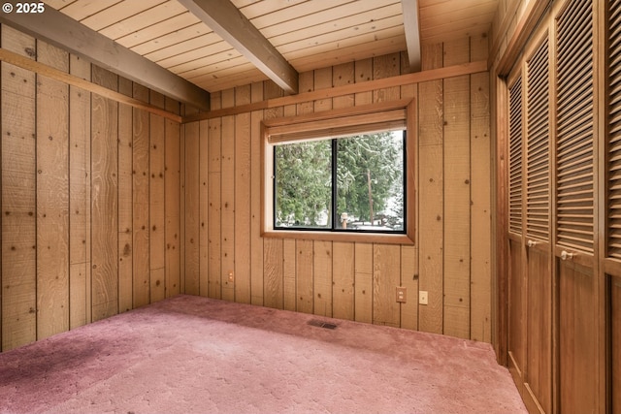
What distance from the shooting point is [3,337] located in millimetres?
1946

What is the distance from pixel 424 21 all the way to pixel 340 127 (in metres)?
1.00

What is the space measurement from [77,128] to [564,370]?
3474 mm

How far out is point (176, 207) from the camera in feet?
10.9

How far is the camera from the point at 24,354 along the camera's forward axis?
1913mm

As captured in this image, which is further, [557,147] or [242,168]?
[242,168]

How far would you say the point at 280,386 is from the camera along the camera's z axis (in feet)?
5.19

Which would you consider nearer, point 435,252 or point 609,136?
point 609,136

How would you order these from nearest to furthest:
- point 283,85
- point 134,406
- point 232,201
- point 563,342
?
point 563,342, point 134,406, point 283,85, point 232,201

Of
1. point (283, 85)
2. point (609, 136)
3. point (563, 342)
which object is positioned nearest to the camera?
point (609, 136)

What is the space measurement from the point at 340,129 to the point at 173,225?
222cm

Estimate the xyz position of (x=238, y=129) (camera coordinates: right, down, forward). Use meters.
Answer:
(-0.79, -0.85, 3.04)

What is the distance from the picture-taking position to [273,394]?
1516 millimetres

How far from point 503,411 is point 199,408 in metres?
1.51

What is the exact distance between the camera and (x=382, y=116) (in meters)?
2.41

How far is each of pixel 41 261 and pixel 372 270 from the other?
8.65 ft

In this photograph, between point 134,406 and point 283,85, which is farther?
point 283,85

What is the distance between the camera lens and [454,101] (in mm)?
2180

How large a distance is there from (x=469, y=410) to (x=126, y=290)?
295 centimetres

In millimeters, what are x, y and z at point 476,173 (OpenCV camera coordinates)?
(1272, -260, 2125)

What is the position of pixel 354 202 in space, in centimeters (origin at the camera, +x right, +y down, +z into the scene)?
(42, -5, 265)

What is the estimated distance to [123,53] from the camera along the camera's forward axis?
2346 millimetres

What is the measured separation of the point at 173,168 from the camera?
327 cm
